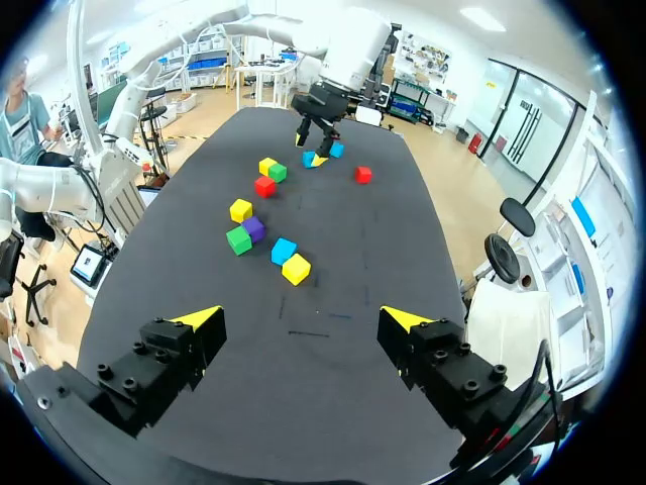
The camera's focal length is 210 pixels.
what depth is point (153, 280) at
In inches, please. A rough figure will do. 11 in from the camera.
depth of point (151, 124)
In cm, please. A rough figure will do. I'd estimate 116 cm.
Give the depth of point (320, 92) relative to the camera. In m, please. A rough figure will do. 0.37 m.
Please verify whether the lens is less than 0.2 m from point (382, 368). no
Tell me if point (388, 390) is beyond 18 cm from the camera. yes
